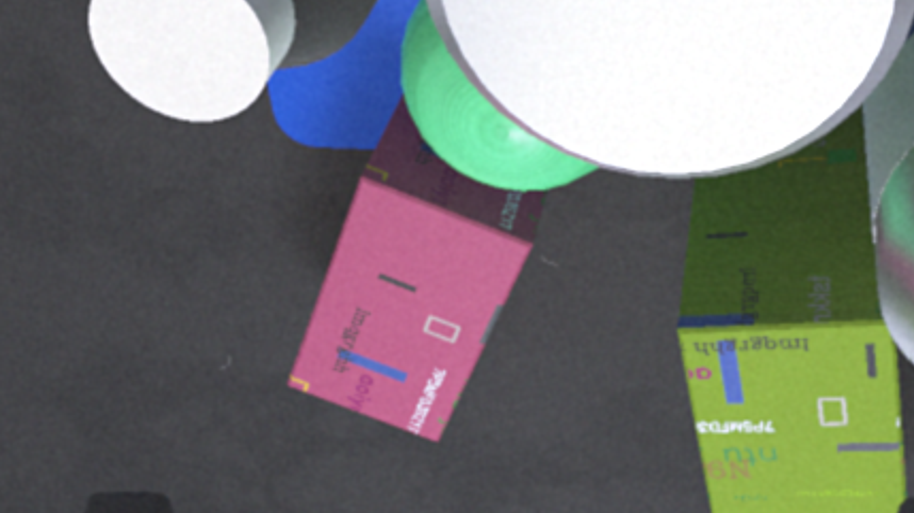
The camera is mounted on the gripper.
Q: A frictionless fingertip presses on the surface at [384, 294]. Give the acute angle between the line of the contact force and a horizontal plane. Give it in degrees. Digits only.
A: 90
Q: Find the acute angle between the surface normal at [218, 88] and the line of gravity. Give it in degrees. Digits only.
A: 0
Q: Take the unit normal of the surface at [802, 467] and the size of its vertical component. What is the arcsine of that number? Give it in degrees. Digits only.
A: 90
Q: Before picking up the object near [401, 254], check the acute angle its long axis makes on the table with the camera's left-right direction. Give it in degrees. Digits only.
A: 72
